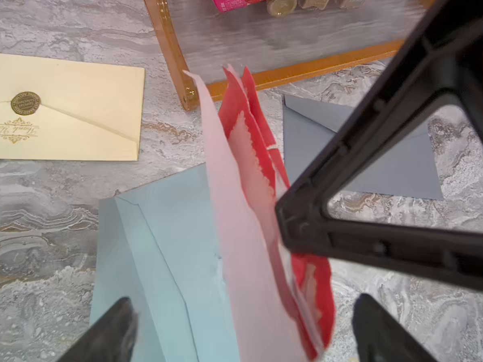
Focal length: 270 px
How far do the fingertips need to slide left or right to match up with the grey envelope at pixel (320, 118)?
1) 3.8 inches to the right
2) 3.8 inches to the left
1

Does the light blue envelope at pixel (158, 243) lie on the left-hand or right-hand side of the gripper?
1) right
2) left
2

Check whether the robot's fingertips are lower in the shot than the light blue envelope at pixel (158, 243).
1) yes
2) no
1

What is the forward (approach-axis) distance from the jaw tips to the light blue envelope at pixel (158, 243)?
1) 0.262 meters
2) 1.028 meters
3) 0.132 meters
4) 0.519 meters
3

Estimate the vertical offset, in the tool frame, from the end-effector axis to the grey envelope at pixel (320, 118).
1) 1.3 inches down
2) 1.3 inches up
1

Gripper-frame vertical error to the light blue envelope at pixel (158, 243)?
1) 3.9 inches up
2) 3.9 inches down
2

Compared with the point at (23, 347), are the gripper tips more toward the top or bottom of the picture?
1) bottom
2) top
2

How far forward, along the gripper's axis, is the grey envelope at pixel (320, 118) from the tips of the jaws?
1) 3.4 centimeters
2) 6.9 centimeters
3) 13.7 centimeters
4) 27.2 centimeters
4

